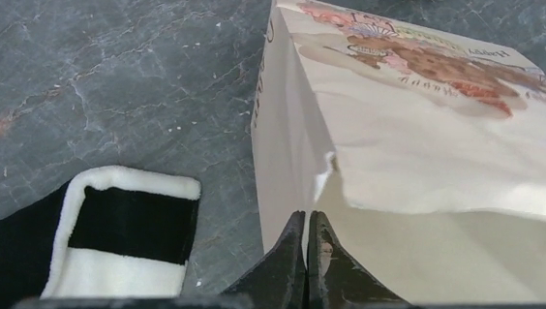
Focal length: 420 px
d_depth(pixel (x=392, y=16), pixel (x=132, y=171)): 6.3 cm.
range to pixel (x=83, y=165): 35.6 cm.
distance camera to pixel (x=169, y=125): 36.9 cm.
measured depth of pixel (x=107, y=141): 36.1 cm.
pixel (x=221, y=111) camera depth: 37.5 cm.
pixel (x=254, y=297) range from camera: 7.7 cm.
